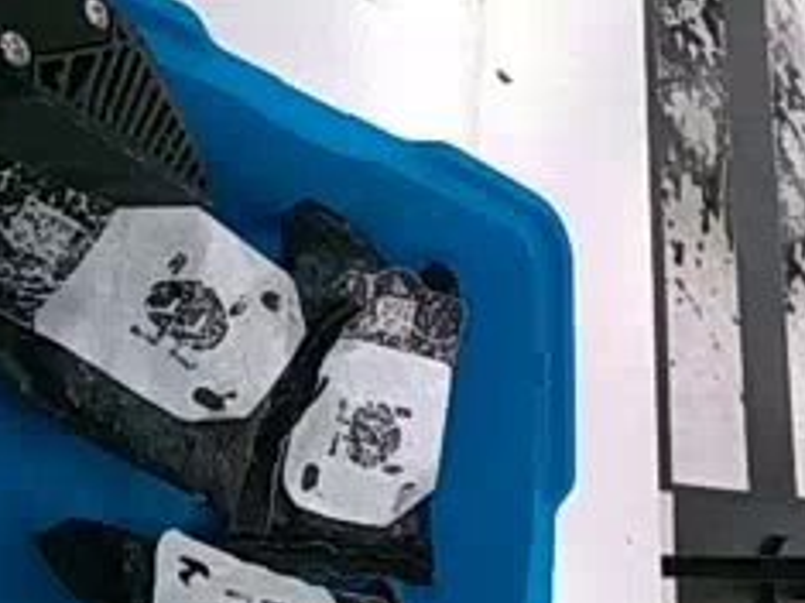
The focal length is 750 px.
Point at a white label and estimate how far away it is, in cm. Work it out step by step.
Location: (364, 450)
Opposite edges: (348, 518), (390, 352)
Apparent size = √((390 − 348)² + (518 − 352)²) = 171 px
Physical size ≈ 6.4 cm
Depth = focal length × physical size ÷ apparent size = 750 × 6.4 ÷ 171 = 28.1 cm
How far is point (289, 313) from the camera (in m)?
0.236
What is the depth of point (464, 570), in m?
0.299
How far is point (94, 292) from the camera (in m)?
0.214
